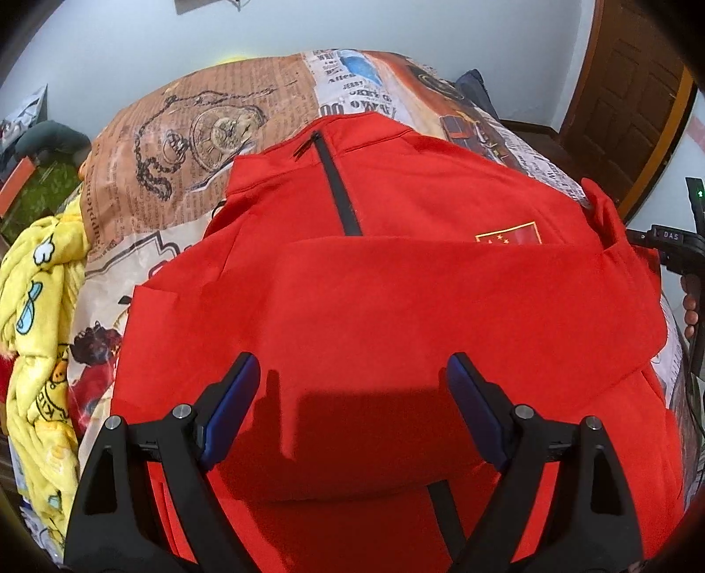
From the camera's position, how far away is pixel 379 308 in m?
0.141

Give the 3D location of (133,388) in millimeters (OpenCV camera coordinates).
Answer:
(-192, 92, 167)

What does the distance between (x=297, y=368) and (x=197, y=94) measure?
481mm

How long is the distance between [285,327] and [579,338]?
181mm

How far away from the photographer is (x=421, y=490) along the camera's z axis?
0.098 meters

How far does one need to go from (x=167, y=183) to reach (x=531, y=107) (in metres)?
1.971

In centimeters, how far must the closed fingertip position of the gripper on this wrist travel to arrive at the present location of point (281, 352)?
3.9

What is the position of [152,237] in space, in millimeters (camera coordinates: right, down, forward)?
(-282, -67, 303)

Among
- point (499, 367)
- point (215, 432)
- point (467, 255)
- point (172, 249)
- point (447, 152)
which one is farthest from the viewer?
point (172, 249)

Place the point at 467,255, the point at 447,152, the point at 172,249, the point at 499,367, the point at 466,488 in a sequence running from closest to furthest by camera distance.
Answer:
the point at 466,488 < the point at 499,367 < the point at 467,255 < the point at 447,152 < the point at 172,249

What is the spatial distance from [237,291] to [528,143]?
6.113 ft

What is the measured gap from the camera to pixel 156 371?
177 millimetres

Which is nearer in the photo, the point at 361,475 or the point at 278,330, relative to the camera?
the point at 361,475

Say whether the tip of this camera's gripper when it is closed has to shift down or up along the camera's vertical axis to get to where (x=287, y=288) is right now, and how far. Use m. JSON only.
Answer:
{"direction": "up", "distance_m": 0.033}

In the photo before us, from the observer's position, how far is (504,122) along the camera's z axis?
1.287 metres

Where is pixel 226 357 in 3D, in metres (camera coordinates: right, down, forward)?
(-0.081, 0.047, 0.158)

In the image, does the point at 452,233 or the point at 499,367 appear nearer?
the point at 499,367

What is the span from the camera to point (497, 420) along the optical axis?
6.7cm

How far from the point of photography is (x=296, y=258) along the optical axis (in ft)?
0.546

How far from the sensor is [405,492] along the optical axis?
99 mm

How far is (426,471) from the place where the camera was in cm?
10.2

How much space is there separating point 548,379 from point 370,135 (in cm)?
24.9

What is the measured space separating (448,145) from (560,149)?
1.907 meters

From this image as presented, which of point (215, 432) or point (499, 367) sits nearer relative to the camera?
point (215, 432)

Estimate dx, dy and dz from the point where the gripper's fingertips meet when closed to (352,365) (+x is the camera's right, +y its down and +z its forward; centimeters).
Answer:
(0.1, 0.5, -0.1)

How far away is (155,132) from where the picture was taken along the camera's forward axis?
27.6cm

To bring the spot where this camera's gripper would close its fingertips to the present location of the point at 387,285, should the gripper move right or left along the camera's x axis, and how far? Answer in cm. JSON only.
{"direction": "right", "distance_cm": 2.1}
